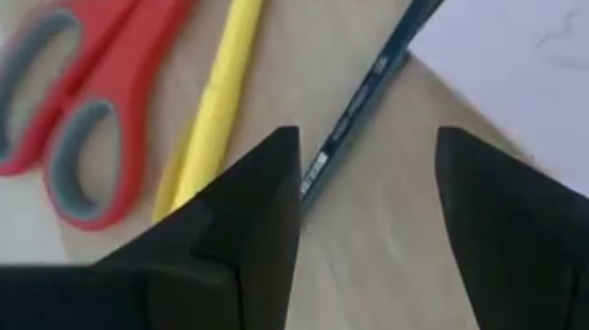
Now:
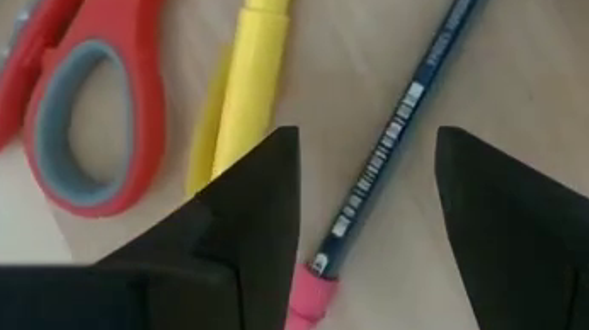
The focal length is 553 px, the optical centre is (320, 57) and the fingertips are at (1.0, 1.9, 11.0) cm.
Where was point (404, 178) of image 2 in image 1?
[316, 228]
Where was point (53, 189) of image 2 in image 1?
[59, 204]
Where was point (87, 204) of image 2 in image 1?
[82, 219]
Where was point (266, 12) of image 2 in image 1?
[224, 88]
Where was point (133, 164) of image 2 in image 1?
[118, 191]
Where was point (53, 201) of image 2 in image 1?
[58, 214]
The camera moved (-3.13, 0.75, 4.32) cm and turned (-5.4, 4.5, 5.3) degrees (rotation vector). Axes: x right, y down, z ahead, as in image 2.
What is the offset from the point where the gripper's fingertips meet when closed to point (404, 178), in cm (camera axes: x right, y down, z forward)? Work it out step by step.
In image 1: (316, 228)
Lens distortion: small
Without the rotation = (316, 228) rotated by (5.4, -4.5, -5.3) degrees = (286, 174)
Parallax in x = 286 - 404 = -118 px
Pixels from centre = 286 - 320 = -34 px
Depth = (focal length * move right - pixels from centre * move ahead) / parallax = (553 * (-3.13) - (-34) * 4.32) / (-118) = (-1730.89 - (-146.88)) / (-118) = -1584.01 / (-118) = 13.4 cm
Right of the camera = (x - centre x) * depth / focal length = (404 - 320) * 13.4 / 553 = 2.0 cm
Down from the camera = (y - centre y) * depth / focal length = (178 - 57) * 13.4 / 553 = 2.9 cm
Offset = (right, down, depth) - fingertips = (2.0, 2.9, 13.4) - (1.0, 1.9, 11.0) = (1.0, 1.0, 2.4) cm
Between the fingers? no
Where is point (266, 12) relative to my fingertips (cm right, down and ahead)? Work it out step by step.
In image 1: (224, 88)
Lens distortion: small
Without the rotation = (224, 88) rotated by (5.4, -4.5, -5.3) degrees = (180, 47)
Parallax in x = 180 - 266 = -86 px
Pixels from centre = 180 - 320 = -140 px
Depth = (focal length * move right - pixels from centre * move ahead) / parallax = (553 * (-3.13) - (-140) * 4.32) / (-86) = (-1730.89 - (-604.8)) / (-86) = -1126.09 / (-86) = 13.1 cm
Right of the camera = (x - centre x) * depth / focal length = (266 - 320) * 13.1 / 553 = -1.3 cm
Down from the camera = (y - centre y) * depth / focal length = (12 - 57) * 13.1 / 553 = -1.1 cm
Offset = (right, down, depth) - fingertips = (-1.3, -1.1, 13.1) - (1.0, 1.9, 11.0) = (-2.3, -3.0, 2.1) cm
Between the fingers? no
